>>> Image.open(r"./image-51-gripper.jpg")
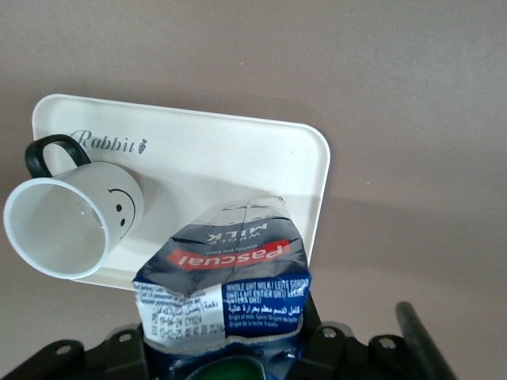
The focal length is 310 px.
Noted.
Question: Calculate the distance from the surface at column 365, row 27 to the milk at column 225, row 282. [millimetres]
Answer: 268 millimetres

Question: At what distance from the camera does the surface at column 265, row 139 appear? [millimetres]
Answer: 306 millimetres

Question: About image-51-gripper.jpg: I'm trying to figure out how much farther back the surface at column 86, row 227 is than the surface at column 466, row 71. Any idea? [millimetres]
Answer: 48 millimetres

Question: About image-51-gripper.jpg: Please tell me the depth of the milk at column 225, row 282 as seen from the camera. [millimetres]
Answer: 109 millimetres

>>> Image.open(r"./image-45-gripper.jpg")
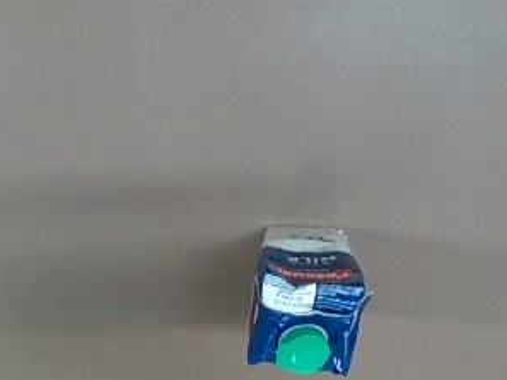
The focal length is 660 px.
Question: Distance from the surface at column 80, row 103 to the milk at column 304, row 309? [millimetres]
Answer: 316 millimetres

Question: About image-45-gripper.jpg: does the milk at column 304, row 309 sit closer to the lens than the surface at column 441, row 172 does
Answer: yep

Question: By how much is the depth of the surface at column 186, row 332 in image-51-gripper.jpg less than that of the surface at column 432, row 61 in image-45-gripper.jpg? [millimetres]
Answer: 474 millimetres

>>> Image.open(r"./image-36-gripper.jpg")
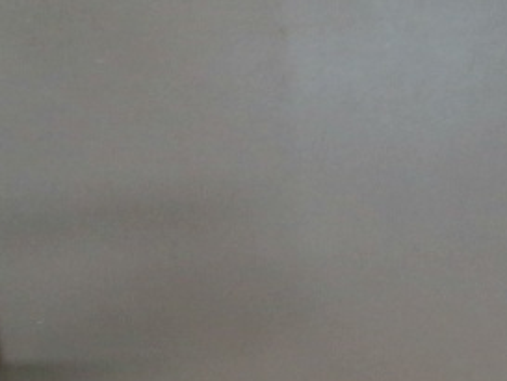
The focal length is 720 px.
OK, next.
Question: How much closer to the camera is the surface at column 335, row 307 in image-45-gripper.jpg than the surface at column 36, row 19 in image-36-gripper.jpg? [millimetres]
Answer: 169 millimetres

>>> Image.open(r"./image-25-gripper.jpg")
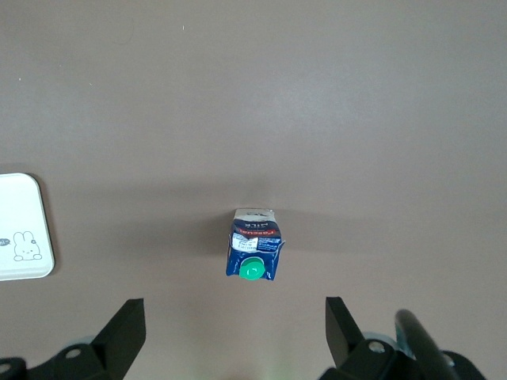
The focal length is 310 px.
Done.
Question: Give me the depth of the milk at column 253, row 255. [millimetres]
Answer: 414 millimetres

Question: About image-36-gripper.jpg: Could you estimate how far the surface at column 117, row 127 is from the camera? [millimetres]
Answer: 600 millimetres

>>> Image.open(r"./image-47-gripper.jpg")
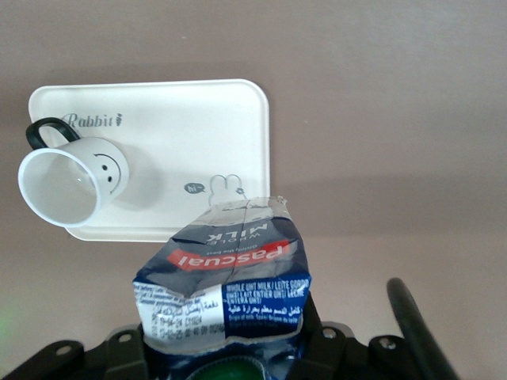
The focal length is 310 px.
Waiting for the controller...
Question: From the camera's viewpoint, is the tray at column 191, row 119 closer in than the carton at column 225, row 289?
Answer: nope

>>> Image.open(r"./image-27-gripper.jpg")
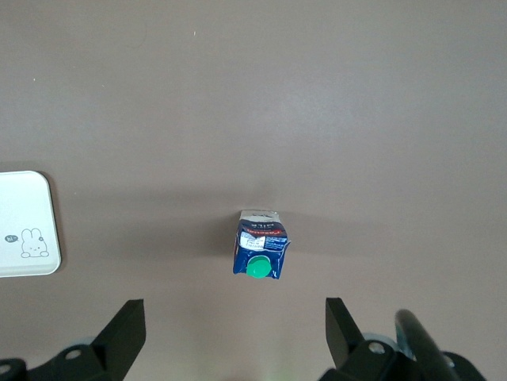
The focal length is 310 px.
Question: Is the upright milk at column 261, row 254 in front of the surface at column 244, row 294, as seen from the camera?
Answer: yep

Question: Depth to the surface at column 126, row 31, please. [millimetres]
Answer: 576 millimetres

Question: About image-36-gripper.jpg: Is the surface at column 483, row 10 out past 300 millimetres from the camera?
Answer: yep

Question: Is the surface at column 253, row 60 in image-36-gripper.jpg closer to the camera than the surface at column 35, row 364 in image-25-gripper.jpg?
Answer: yep

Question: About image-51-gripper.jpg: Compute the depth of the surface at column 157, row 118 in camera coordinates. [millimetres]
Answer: 309 millimetres

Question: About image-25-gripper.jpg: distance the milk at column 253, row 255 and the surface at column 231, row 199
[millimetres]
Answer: 211 millimetres

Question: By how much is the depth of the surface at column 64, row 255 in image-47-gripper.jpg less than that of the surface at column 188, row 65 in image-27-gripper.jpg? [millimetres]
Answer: 102 millimetres

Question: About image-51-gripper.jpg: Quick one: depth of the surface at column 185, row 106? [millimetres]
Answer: 307 millimetres

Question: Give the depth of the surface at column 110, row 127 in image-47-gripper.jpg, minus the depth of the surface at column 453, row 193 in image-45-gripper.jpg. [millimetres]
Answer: -204 millimetres

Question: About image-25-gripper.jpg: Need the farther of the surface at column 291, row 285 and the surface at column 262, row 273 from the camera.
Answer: the surface at column 291, row 285

